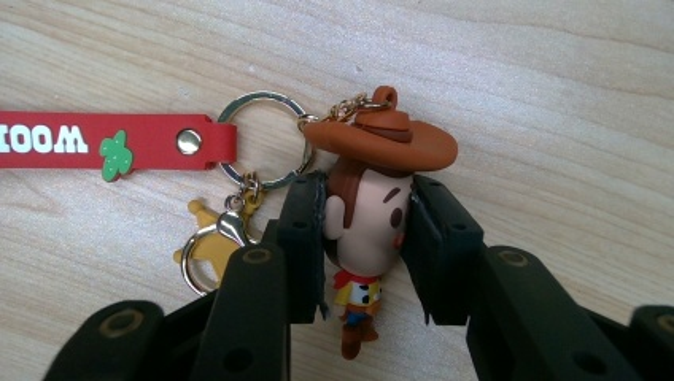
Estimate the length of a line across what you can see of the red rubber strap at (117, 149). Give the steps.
True span ≈ 1.8 cm
Opposite edges: (117, 177), (118, 115)
Apparent span = sqrt((118 - 117)^2 + (177 - 115)^2) = 62 px
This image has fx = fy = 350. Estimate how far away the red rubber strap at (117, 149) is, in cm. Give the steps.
Distance = focal length * true span / apparent span = 350 * 1.8 / 62 = 10.2 cm
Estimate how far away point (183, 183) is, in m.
0.107
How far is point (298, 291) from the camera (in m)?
0.078
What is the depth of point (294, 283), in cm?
7.7
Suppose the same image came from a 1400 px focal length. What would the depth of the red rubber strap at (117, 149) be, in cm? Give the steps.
Distance = focal length * true span / apparent span = 1400 * 1.8 / 62 = 40.6 cm
